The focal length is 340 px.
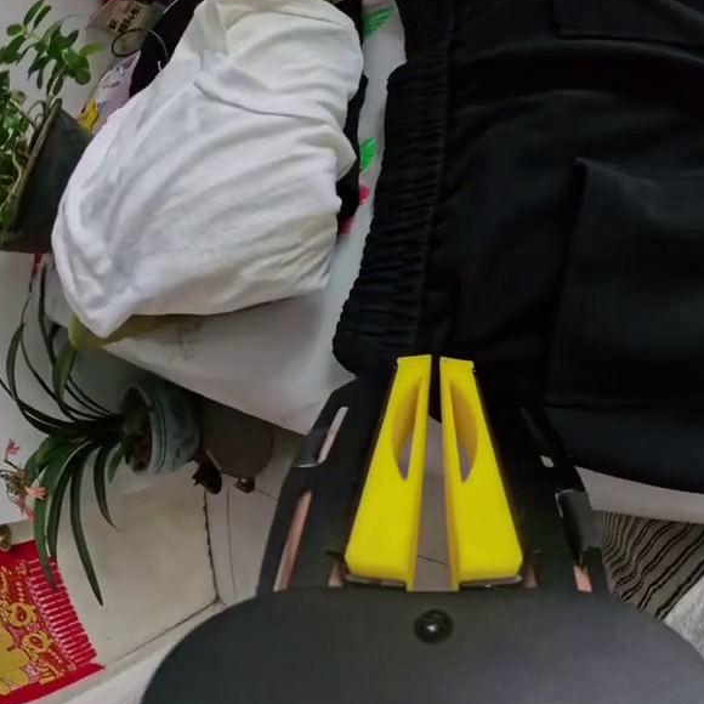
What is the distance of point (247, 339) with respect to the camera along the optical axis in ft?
1.049

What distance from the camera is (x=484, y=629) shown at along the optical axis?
4.1 centimetres

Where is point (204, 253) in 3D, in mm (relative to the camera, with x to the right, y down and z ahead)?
(-91, -58, 196)

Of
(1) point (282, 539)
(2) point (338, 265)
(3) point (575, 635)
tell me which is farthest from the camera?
(2) point (338, 265)

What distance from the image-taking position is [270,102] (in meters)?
0.191

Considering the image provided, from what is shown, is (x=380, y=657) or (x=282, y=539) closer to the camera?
(x=380, y=657)

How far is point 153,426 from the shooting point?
3.390 ft

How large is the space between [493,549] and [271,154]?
219 mm

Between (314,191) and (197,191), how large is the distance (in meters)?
0.073

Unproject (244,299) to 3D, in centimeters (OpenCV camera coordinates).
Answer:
(-7.1, -3.4, 21.9)

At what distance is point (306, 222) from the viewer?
198 millimetres

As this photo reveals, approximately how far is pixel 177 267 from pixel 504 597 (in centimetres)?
22.5

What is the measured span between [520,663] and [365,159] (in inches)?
12.82

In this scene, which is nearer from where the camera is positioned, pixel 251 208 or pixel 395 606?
pixel 395 606

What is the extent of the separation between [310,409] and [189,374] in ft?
0.620

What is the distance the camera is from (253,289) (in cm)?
21.4

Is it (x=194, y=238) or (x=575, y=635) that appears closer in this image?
(x=575, y=635)

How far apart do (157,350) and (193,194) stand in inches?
11.75

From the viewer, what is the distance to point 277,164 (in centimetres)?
18.8

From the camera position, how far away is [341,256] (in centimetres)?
27.3

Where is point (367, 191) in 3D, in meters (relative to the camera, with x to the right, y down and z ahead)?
(0.008, -0.136, 0.273)

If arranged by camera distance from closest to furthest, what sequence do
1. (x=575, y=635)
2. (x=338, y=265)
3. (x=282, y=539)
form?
(x=575, y=635) → (x=282, y=539) → (x=338, y=265)

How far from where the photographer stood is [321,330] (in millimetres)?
277
